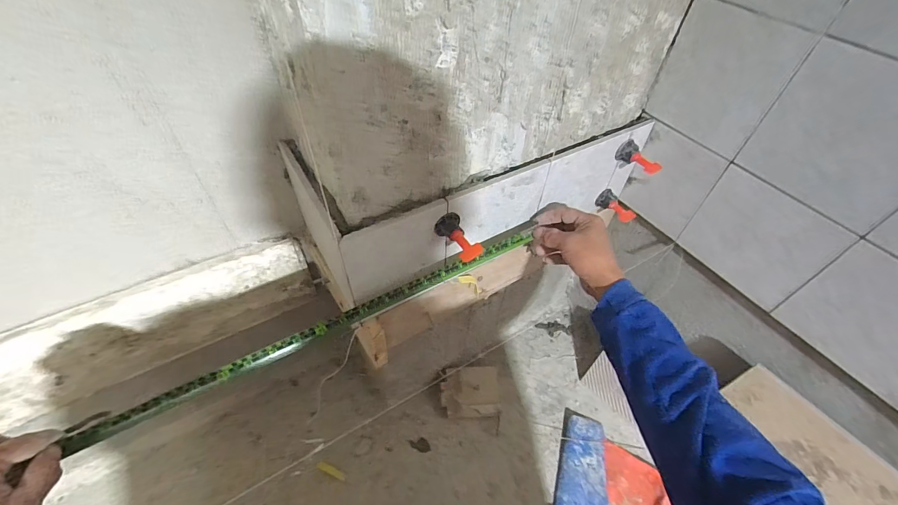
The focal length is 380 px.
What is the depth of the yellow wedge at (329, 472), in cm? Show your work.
Edge pixels: (317, 463), (345, 479)
Physical span ≈ 5.8 cm
Apparent span = sqrt((345 - 317)^2 + (479 - 463)^2) = 32 px
Depth = focal length * physical span / apparent span = 380 * 5.8 / 32 = 68.9 cm
